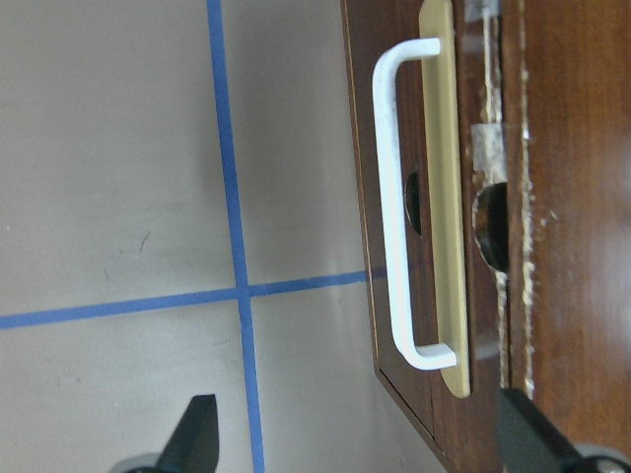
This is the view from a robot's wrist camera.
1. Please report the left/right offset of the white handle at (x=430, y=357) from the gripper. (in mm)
It comes to 46 mm to the right.
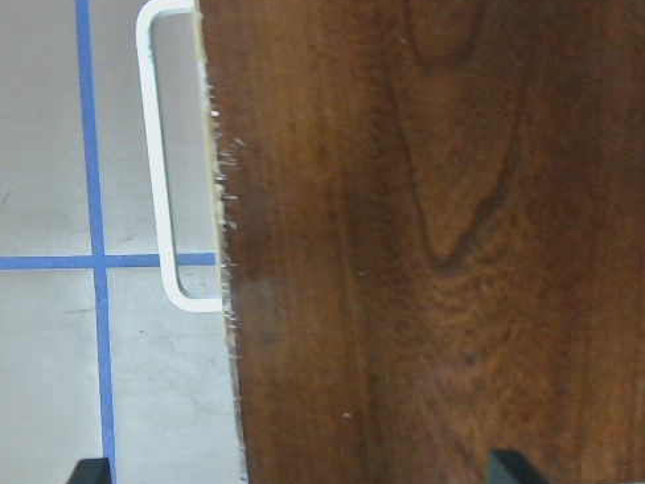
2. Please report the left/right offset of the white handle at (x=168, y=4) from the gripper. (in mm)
It comes to 75 mm to the left.
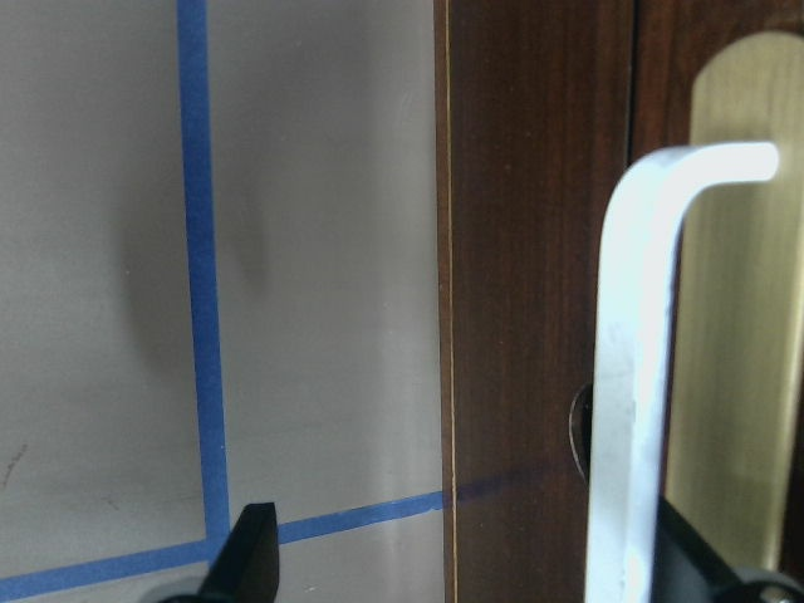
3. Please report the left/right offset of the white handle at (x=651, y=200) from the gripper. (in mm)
It comes to 34 mm to the right.
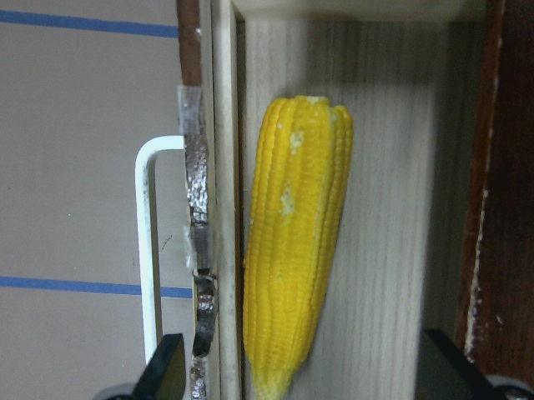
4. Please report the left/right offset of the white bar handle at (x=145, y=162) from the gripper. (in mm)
It comes to 79 mm to the left.
